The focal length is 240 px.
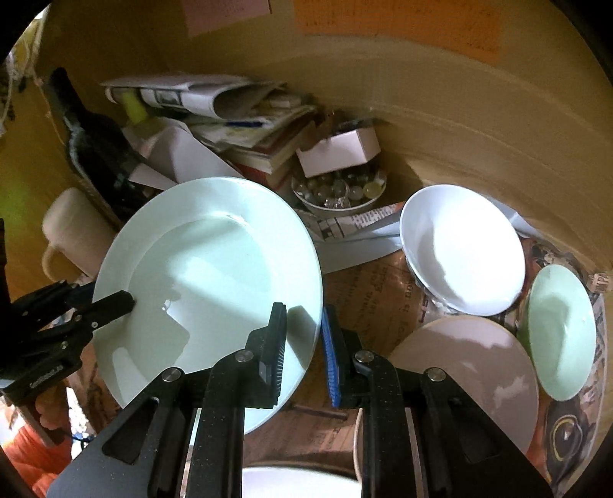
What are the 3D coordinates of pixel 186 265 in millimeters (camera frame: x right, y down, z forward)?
(-80, 8, 154)

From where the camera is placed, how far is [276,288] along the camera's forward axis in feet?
0.46

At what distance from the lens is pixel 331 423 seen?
0.15m

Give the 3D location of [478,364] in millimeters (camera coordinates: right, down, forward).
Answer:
(145, 89, 135)

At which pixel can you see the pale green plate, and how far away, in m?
(215, 268), 0.151 m

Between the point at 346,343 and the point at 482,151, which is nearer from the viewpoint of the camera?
the point at 346,343

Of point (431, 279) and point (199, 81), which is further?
point (431, 279)

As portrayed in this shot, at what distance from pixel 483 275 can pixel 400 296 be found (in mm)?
97

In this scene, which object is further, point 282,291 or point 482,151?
point 482,151

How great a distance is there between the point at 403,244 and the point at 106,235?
0.36 m

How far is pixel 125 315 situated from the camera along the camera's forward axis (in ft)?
0.46

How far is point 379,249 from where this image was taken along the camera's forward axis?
9.17 inches

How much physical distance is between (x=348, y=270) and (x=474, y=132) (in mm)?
204

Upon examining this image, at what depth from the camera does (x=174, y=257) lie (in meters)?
0.16

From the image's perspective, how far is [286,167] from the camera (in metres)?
0.24

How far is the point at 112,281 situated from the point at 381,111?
307mm

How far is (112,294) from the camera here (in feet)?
0.43

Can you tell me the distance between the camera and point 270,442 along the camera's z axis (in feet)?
0.47
